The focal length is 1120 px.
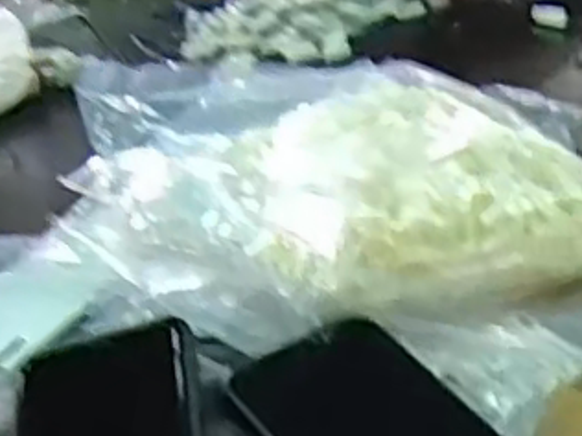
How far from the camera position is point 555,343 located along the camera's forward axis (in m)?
0.530

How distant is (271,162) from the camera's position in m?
0.591

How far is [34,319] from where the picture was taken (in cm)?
54.8

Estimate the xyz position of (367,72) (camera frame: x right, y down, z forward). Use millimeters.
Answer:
(50, -96, 751)

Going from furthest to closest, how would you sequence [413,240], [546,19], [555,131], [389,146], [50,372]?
[546,19] > [555,131] > [389,146] > [413,240] > [50,372]

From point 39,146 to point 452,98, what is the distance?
31.9 centimetres

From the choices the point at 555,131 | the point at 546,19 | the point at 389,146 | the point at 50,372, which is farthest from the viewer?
the point at 546,19

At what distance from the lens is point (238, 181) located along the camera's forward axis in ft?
1.856

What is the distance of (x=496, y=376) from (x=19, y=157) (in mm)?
413

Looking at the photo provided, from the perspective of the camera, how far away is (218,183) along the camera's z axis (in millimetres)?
561

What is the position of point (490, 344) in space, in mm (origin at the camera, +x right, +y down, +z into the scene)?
(90, 58, 519)

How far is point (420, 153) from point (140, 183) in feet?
0.484

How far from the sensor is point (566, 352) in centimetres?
52.6

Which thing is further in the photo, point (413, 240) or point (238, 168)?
point (238, 168)

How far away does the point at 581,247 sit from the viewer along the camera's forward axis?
0.552 metres

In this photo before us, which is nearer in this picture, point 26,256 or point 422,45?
point 26,256

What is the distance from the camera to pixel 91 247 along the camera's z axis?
607 millimetres

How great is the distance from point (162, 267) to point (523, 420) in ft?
0.641

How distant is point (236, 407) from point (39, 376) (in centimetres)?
8.2

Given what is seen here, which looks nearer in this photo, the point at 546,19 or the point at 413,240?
the point at 413,240

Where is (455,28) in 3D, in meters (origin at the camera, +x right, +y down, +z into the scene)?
(0.137, -0.159, 0.964)

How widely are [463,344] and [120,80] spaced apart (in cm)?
27.2

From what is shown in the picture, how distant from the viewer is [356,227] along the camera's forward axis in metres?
0.516
